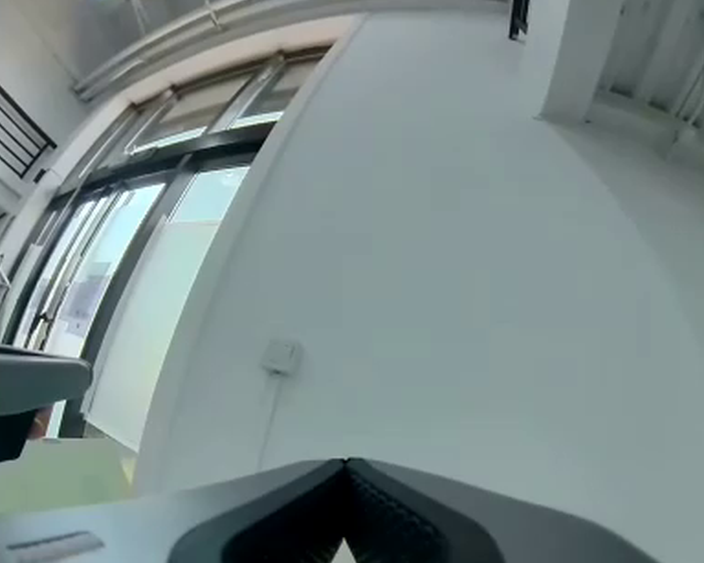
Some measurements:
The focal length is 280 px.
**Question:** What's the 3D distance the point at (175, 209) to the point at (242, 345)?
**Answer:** Looks like 147.1 cm.

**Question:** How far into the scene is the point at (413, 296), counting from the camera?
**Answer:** Maybe 68.8 cm.

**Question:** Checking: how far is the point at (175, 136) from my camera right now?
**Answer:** Its depth is about 224.5 cm.

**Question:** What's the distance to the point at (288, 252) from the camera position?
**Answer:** The camera is 82.9 cm from the point at (288, 252).

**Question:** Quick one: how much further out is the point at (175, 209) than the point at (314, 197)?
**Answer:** The point at (175, 209) is farther by 74.1 cm.

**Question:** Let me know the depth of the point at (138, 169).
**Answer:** It's roughly 194.8 cm from the lens.

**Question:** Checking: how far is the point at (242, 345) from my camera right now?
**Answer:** I'd estimate 70.1 cm.

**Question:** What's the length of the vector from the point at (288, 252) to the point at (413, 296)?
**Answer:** Close to 39.3 cm.

